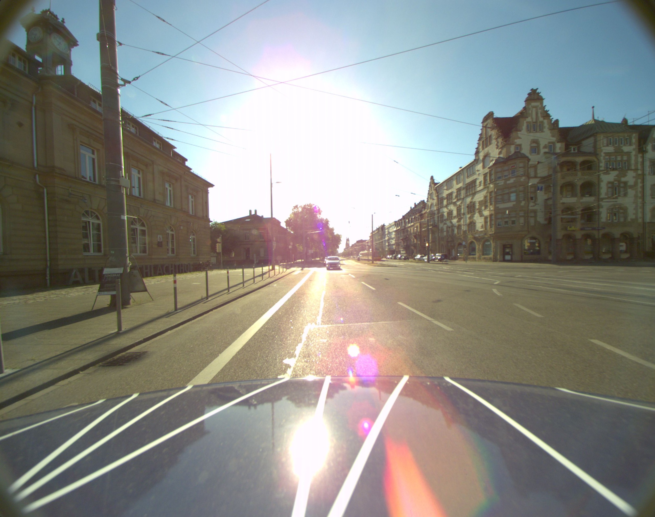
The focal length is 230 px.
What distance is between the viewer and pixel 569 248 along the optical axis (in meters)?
34.7

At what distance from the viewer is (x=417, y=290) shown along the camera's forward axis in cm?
1066

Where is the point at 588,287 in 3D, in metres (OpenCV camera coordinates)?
(12.12, 1.22, 10.73)

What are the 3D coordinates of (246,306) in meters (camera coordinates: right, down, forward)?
(-2.94, 1.63, 8.19)

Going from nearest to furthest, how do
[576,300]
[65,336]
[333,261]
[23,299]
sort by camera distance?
[65,336], [576,300], [23,299], [333,261]

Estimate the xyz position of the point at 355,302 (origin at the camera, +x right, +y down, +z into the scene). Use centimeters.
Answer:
(97, 152, 837)

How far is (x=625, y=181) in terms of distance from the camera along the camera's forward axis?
32.0 m

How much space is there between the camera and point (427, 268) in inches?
996

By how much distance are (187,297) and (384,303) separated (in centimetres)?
802

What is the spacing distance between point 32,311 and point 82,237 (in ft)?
27.6

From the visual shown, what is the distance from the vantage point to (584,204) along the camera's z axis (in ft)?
106

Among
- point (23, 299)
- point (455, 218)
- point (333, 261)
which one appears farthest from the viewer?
point (455, 218)

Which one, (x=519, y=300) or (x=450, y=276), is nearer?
(x=519, y=300)

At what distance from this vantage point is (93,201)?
45.0ft

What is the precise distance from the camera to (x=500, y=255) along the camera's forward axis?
36027 millimetres

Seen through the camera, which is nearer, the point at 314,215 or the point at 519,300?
the point at 519,300

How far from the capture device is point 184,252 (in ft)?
72.3

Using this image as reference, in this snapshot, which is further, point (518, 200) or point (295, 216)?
point (295, 216)

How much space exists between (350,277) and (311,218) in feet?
157

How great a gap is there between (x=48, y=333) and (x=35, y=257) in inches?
415

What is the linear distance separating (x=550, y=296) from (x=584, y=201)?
37.6 metres

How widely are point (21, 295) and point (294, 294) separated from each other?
11.6m

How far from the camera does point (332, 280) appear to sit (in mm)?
15410
